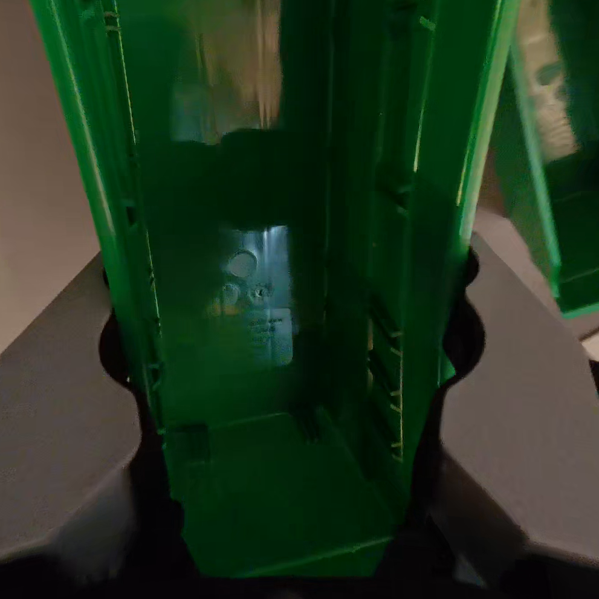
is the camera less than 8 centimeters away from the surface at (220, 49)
No

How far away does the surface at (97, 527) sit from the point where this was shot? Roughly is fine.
7 centimeters

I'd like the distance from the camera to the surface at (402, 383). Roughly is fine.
16 centimeters

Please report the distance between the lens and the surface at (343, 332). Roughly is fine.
21 centimeters

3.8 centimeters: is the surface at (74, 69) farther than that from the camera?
Yes

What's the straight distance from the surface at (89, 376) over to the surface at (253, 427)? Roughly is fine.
17 centimeters

